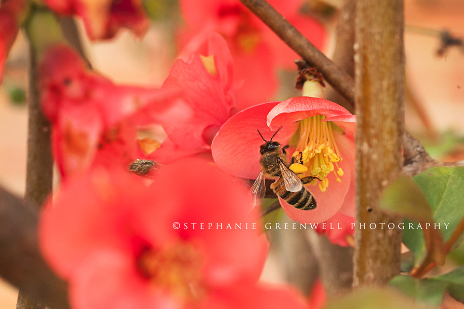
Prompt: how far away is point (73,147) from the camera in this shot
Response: around 0.095 meters

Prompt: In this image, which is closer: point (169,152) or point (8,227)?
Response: point (8,227)

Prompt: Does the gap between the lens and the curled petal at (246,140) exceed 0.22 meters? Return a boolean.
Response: false

